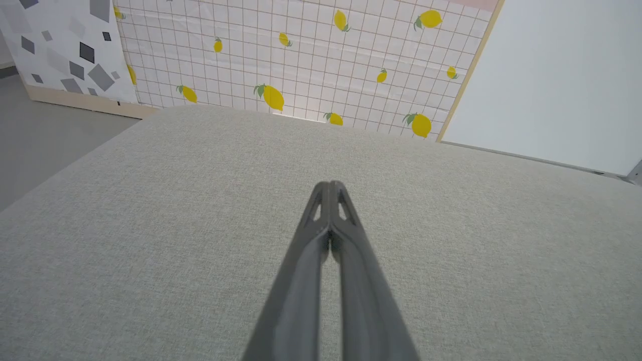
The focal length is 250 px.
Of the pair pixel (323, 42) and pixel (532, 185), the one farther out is pixel (323, 42).
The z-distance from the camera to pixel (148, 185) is 10.6 inches.
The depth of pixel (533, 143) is 44.6 inches.
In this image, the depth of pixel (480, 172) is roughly 15.0 inches.
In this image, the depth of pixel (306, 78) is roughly 35.2 inches.
